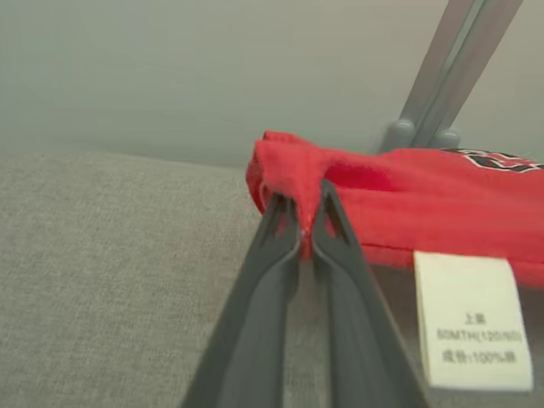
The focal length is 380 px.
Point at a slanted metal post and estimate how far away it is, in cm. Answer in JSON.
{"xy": [477, 22], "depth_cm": 44.2}
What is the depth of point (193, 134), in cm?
57.8
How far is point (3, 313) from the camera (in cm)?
16.9
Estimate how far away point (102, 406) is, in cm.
14.8
